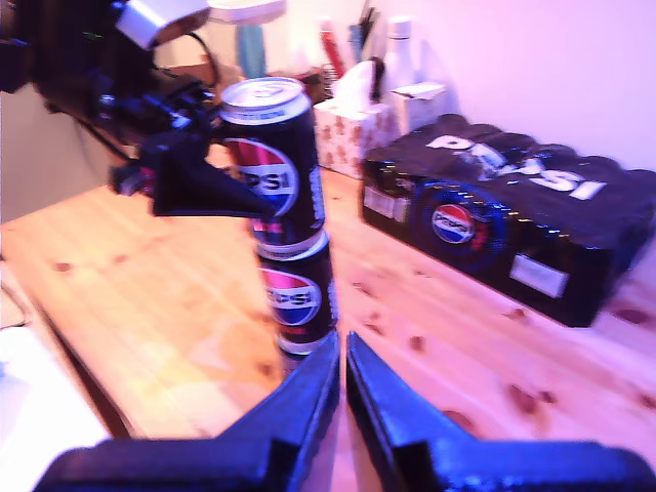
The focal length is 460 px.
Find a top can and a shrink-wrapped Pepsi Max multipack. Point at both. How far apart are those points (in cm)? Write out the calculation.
Top can: pixel (270, 99), depth: about 29.9 cm
Shrink-wrapped Pepsi Max multipack: pixel (545, 222), depth: about 56.6 cm
Difference in the image plane: about 30.5 cm
Depth difference = 56.6 - 29.9 = 26.7 cm
Straight-line distance = sqrt(difference in the image plane^2 + depth difference^2) = sqrt(30.5^2 + 26.7^2) = 40.5 cm
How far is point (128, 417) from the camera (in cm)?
50.5
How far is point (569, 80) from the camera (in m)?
0.718
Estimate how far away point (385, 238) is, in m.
0.752
